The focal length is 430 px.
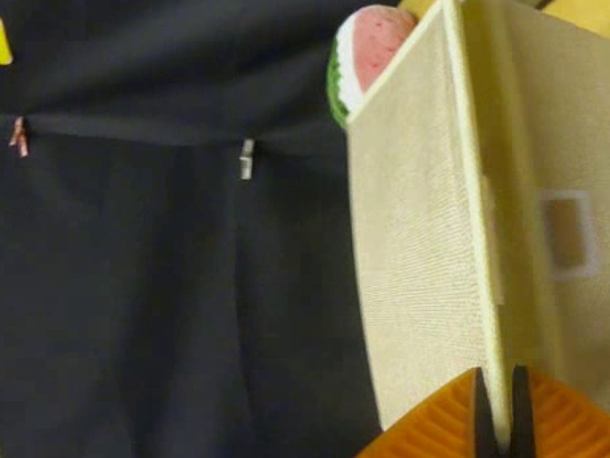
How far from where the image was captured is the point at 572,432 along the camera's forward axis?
0.09 meters

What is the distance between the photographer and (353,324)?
1.11m

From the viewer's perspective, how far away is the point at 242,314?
3.606 ft

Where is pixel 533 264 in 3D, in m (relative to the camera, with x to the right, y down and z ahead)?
(0.081, 0.016, 0.140)

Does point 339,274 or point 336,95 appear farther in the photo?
point 339,274

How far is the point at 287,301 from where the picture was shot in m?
1.11

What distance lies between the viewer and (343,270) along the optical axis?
1.14 metres

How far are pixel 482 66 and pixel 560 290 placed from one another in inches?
4.27

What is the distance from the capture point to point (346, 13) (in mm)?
777

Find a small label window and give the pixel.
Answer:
(570, 232)

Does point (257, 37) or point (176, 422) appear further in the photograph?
point (176, 422)

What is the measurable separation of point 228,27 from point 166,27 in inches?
5.71

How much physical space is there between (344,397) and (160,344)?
1.636 feet

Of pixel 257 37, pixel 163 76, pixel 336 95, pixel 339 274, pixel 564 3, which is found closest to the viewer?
pixel 564 3

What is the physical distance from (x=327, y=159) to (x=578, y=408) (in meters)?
1.15

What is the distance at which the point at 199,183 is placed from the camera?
1.17m

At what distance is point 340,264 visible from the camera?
1.15 meters

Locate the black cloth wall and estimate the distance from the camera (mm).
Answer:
(174,260), 1117 mm

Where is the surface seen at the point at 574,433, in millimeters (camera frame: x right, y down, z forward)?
(61, 63, 85)
